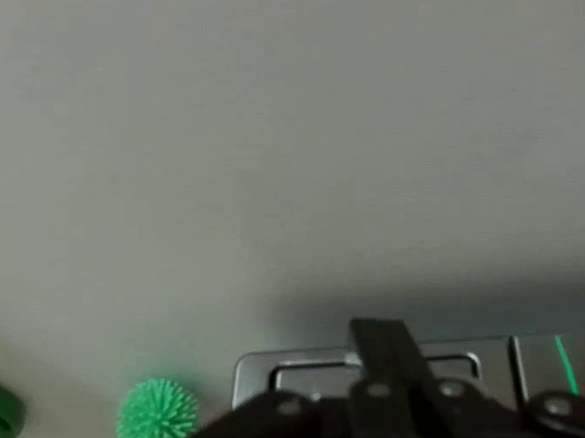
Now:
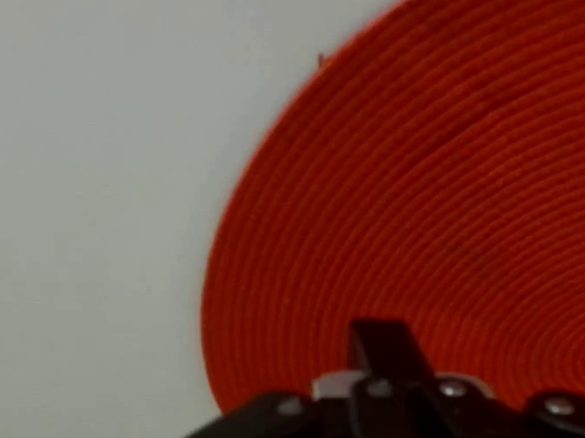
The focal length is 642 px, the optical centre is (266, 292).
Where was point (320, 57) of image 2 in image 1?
out of view
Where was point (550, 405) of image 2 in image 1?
on the gripper
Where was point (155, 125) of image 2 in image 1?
out of view
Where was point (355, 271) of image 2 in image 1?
out of view
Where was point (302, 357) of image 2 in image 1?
out of view
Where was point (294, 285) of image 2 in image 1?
out of view
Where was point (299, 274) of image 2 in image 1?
out of view
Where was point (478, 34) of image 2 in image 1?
out of view
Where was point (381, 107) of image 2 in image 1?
out of view
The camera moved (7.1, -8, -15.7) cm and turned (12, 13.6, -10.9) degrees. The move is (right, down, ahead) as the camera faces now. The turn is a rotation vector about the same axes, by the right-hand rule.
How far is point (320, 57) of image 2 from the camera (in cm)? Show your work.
Same point in image 1: out of view, so can't triangulate
Depth ~ 19.6 cm
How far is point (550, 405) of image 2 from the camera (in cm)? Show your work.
Same point in image 1: it moves with the camera, so can't triangulate
Depth ~ 12.0 cm
